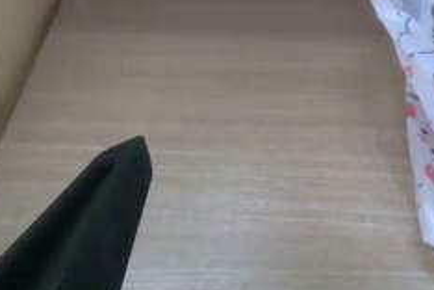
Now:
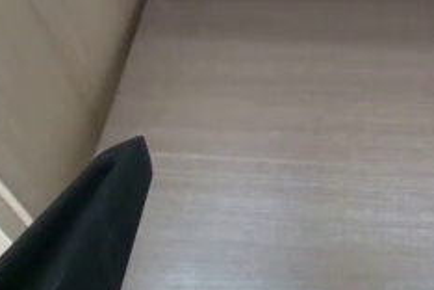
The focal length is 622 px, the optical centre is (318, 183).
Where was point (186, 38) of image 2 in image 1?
[98, 32]
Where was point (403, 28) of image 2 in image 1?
[313, 22]
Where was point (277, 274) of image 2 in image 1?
[164, 262]
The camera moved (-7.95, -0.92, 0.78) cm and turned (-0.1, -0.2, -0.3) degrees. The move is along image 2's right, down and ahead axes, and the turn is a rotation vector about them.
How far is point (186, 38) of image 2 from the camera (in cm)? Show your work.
In image 1: (98, 32)
Lens distortion: small
Corrected for the turn = (98, 32) rotated by (0.1, 0.2, 0.3) degrees = (101, 30)
Parallax in x = 101 - 186 = -85 px
Pixels from centre = 101 - 318 = -217 px
Depth = (focal length * move right - pixels from centre * move ahead) / parallax = (622 * (-7.95) - (-217) * 0.78) / (-85) = (-4944.9 - (-169.26)) / (-85) = -4775.64 / (-85) = 56.2 cm
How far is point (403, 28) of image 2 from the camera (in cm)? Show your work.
In image 1: (313, 22)
Lens distortion: small
Corrected for the turn = (313, 22) rotated by (0.1, 0.2, 0.3) degrees = (316, 21)
Parallax in x = 316 - 403 = -87 px
Pixels from centre = 316 - 318 = -2 px
Depth = (focal length * move right - pixels from centre * move ahead) / parallax = (622 * (-7.95) - (-2) * 0.78) / (-87) = (-4944.9 - (-1.56)) / (-87) = -4943.34 / (-87) = 56.8 cm
